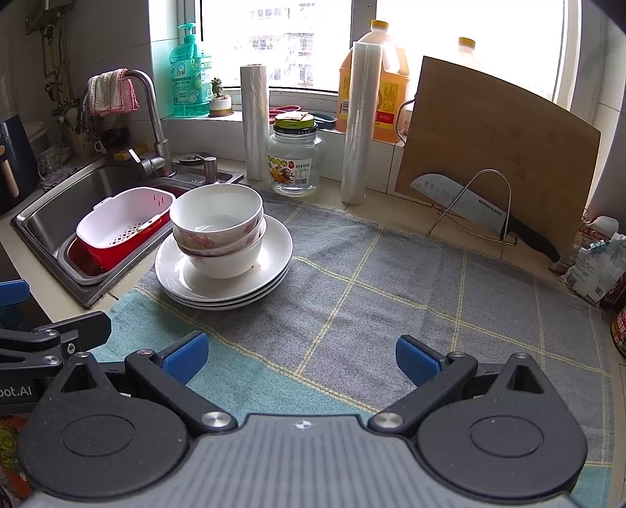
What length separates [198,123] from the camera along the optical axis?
2.180 feet

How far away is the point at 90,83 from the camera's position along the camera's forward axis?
0.421 meters

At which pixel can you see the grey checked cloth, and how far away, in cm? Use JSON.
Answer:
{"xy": [391, 289], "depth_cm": 37.9}

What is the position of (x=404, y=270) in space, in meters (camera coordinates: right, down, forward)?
(0.149, 0.002, 0.406)

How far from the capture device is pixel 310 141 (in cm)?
49.6

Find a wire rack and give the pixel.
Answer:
(481,211)

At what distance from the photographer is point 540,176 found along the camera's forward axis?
1.125 feet

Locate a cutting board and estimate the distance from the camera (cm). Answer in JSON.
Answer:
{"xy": [497, 137], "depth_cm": 35.8}

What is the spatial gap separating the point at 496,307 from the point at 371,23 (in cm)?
58.3

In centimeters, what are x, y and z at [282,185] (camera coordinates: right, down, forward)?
(-3.8, -15.9, 54.4)

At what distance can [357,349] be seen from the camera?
312 mm

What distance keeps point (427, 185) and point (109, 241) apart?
2.153ft

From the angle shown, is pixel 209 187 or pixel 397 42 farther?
pixel 397 42

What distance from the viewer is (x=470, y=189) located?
0.405 m

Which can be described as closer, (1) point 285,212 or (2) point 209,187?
(2) point 209,187

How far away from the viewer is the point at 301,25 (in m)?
0.528

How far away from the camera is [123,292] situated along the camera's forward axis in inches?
14.34

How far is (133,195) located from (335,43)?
0.594 metres

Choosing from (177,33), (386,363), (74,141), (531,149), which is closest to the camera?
(386,363)

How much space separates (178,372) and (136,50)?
0.919 metres
